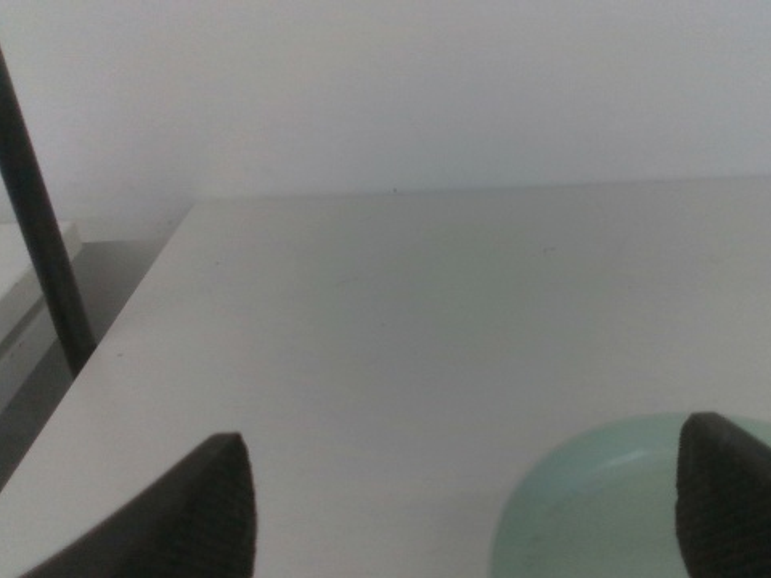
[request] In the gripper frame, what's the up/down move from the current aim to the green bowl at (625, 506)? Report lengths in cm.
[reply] down 12.8 cm
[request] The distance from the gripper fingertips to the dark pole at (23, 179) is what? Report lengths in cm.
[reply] 35.1 cm
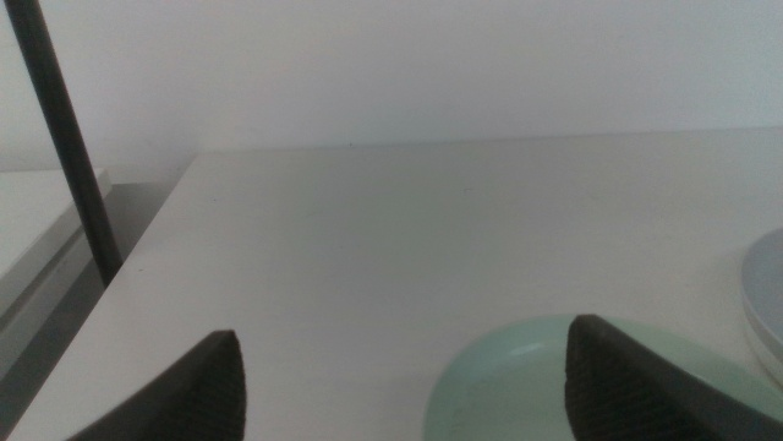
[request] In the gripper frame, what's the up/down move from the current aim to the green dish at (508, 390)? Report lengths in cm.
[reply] down 12.8 cm
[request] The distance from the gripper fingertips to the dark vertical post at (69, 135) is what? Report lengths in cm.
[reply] 34.9 cm
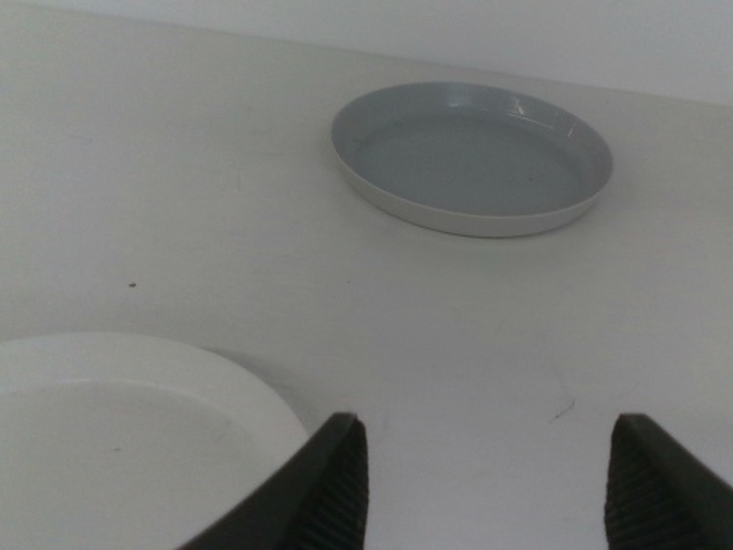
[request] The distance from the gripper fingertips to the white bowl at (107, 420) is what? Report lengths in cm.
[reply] 21.1 cm
